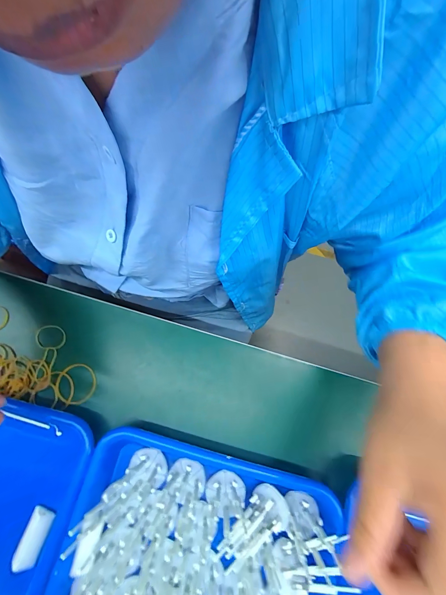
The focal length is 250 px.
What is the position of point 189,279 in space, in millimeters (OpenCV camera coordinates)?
(-37, -20, 278)

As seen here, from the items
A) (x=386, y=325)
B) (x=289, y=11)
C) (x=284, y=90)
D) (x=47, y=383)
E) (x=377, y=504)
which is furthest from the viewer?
(x=47, y=383)

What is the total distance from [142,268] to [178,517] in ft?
0.807

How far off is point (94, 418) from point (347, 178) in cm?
33.0

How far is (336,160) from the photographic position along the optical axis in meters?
0.166

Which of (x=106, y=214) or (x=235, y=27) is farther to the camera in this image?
(x=106, y=214)

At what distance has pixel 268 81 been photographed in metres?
0.131

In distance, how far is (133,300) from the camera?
0.398 metres

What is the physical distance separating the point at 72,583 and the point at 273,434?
23.4cm

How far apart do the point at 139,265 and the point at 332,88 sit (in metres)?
0.193

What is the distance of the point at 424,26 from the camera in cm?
11.3

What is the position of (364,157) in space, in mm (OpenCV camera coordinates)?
(87, -86, 157)

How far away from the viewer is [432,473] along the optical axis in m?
0.141

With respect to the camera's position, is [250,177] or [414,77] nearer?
[414,77]

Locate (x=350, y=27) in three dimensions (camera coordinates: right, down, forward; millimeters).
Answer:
(58, -122, 115)

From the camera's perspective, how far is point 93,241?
0.255 m

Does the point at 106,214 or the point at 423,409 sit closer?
the point at 423,409

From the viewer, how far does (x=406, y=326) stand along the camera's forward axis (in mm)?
220

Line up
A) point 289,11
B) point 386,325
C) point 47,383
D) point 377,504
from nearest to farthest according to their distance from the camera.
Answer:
point 289,11
point 377,504
point 386,325
point 47,383

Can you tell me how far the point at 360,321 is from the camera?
0.261 meters

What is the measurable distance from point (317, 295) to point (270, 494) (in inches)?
37.23

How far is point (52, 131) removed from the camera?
18.9 centimetres

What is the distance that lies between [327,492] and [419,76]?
320 mm
